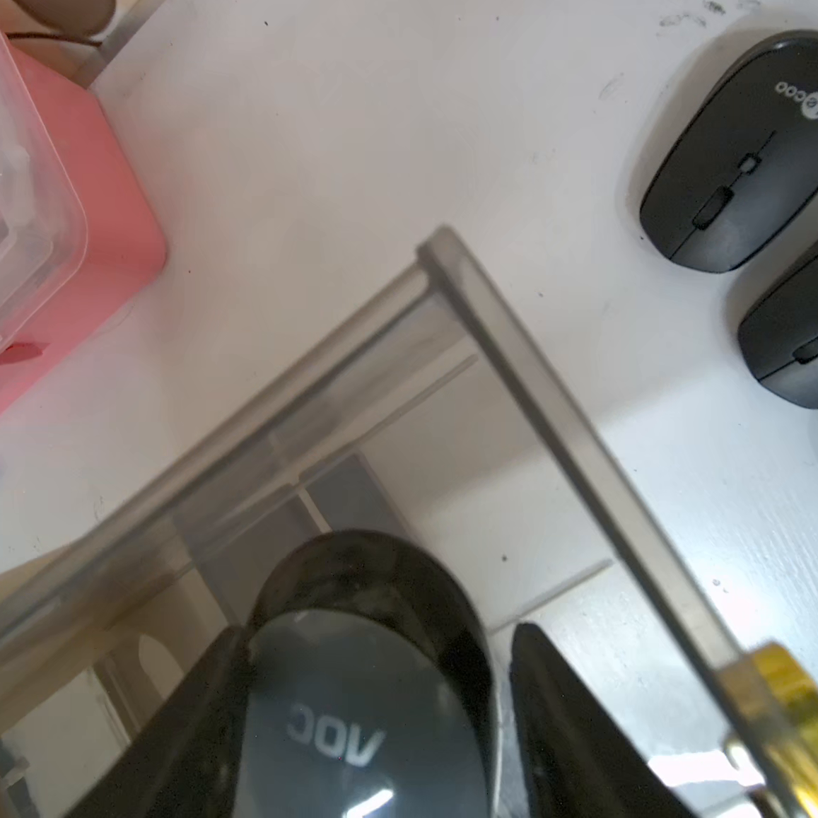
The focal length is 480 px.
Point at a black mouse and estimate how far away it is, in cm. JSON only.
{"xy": [768, 138], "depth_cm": 19.3}
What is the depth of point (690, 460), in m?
0.235
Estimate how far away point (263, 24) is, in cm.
29.4
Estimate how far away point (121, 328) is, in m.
0.345
